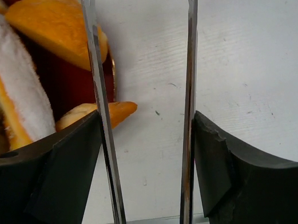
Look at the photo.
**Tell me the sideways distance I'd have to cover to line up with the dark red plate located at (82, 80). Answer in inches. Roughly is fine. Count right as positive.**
-4

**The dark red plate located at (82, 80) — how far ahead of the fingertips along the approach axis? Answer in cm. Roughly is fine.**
14

